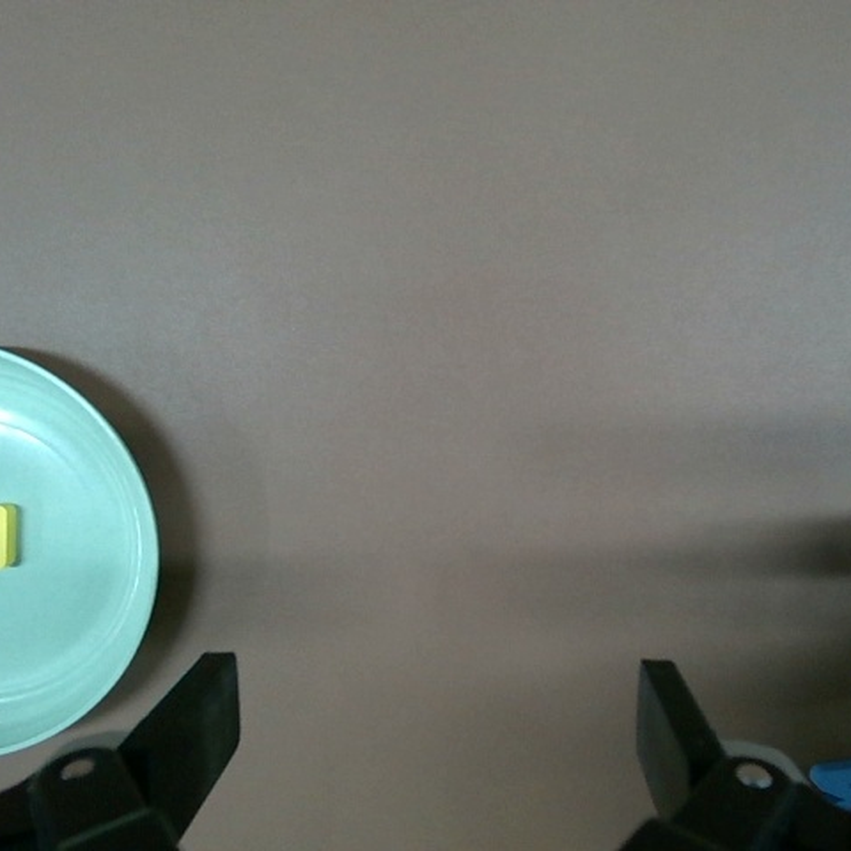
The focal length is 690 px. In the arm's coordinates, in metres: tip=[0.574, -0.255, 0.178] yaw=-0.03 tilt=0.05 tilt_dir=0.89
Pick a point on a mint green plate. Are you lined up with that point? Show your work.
Mint green plate: pixel (22, 646)
Where the gripper would land: (451, 539)
Gap right in the image ≈ -0.216 m
Gap up in the image ≈ -0.048 m
Image right, in the arm's axes = (cos(yaw), sin(yaw)) = (cos(-0.03), sin(-0.03)) = (1.000, -0.030)
Image up, in the arm's axes = (-sin(yaw), cos(yaw)) = (0.030, 1.000)
Move = gap right × image right + gap up × image up = -0.216 × (1.000, -0.030) + (-0.048) × (0.030, 1.000) = (-0.217, -0.042) m
Target = tip + move = (0.574, -0.255) + (-0.217, -0.042) = (0.357, -0.297) m
Length of the move = √((-0.217)² + (-0.042)²) = 0.221 m
Lined up (within 0.02 m)? 0.221 ≥ 0.02, so no
